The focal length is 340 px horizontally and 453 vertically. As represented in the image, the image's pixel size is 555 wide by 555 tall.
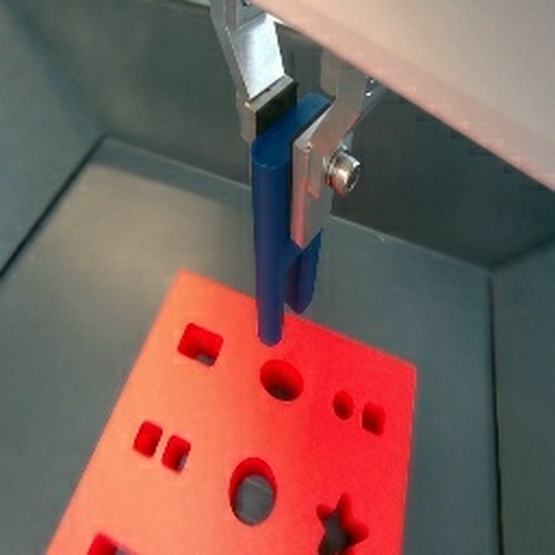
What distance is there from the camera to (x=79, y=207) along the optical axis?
430 mm

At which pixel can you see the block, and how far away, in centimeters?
[239,434], 26.5 centimeters

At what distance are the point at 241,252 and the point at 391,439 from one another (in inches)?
8.81

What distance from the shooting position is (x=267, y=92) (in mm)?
127

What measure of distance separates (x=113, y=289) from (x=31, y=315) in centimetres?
8.6

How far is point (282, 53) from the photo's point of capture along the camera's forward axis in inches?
14.20

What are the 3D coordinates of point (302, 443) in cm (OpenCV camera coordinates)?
(2.4, 9.8, 26.4)

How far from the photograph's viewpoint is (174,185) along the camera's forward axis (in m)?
0.450

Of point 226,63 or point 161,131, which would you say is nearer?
point 226,63

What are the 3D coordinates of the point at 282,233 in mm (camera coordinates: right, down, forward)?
(5, -14, 145)

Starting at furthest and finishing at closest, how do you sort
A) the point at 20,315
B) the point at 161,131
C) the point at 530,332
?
the point at 161,131
the point at 20,315
the point at 530,332

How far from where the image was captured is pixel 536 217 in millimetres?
354

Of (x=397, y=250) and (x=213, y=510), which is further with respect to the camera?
(x=397, y=250)

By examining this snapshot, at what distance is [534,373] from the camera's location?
313 mm

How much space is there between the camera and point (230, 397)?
0.913ft

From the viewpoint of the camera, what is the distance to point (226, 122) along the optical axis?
0.412 meters

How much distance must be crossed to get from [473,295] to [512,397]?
99 millimetres

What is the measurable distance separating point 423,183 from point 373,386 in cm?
19.5
